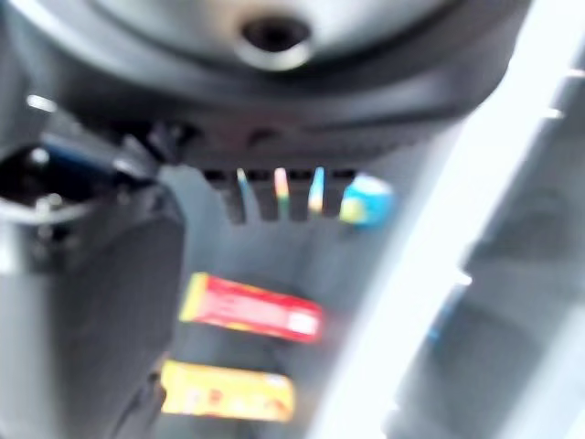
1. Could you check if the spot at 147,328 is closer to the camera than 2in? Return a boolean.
false
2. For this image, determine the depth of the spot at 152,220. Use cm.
7cm
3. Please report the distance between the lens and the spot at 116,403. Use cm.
8cm
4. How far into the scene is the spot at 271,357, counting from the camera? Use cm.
46cm
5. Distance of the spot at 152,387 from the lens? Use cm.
10cm
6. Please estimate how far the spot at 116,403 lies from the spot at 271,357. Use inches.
17in
